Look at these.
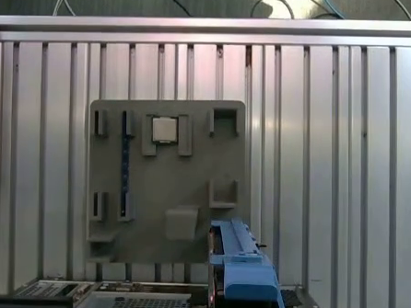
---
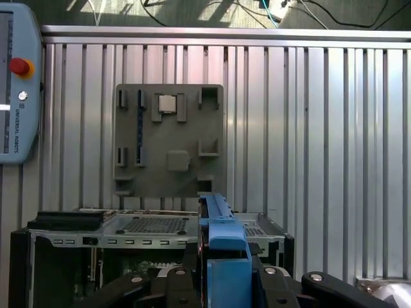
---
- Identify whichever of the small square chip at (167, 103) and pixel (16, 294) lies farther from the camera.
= small square chip at (167, 103)
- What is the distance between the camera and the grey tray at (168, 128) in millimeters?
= 488
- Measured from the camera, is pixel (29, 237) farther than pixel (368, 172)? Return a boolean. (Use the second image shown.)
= false
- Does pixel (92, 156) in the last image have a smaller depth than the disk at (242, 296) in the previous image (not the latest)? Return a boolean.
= false
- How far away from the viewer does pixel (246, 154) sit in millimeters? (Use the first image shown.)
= 501
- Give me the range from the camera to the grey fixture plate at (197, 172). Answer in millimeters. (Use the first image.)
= 487
